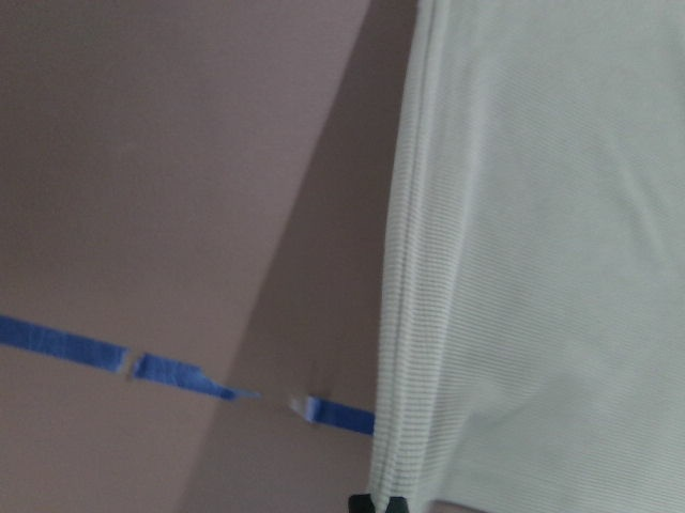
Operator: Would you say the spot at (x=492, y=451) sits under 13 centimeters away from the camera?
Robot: no
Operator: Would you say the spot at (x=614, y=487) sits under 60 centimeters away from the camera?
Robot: yes
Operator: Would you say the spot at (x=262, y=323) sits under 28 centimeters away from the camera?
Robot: yes
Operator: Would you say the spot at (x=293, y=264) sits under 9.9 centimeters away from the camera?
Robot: no
